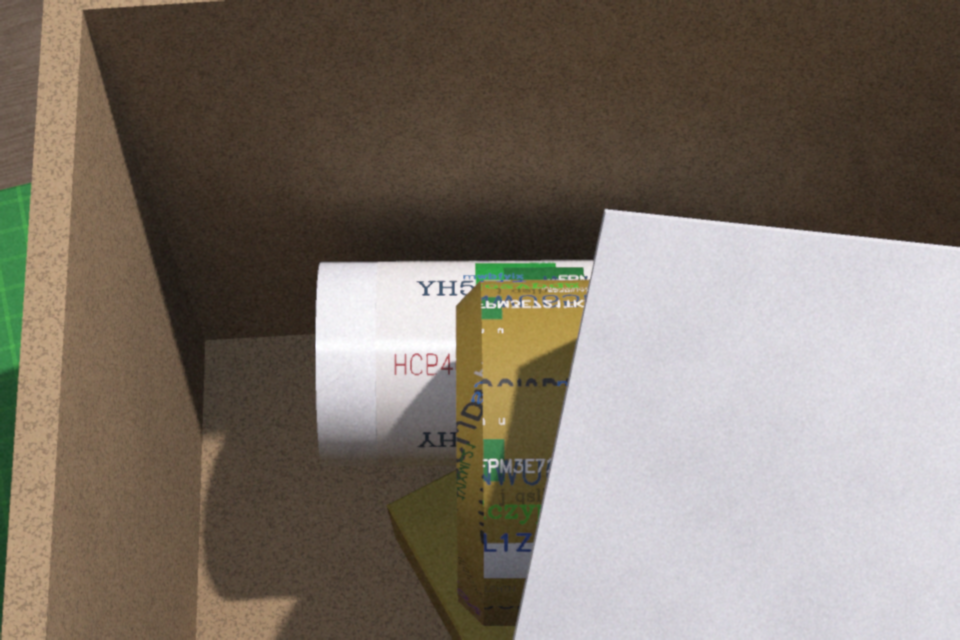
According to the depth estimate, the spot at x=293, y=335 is 79 cm from the camera.
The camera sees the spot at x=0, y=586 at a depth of 77 cm.
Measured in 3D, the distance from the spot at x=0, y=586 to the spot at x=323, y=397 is 13 cm.
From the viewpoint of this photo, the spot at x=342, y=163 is 71 cm away.
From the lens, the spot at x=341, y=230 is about 74 cm away.
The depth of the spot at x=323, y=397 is 70 cm.
